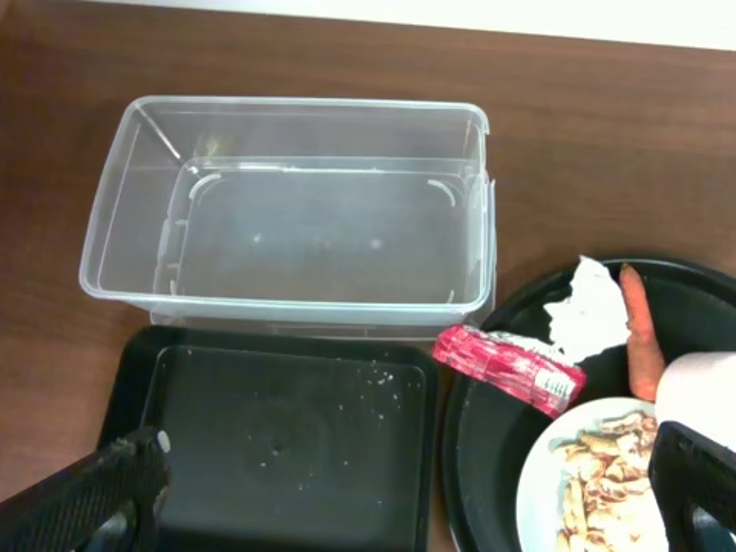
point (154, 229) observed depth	498mm
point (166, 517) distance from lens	431mm
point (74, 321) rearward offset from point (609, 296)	75mm
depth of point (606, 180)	501mm
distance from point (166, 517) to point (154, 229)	259mm
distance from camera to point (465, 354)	418mm
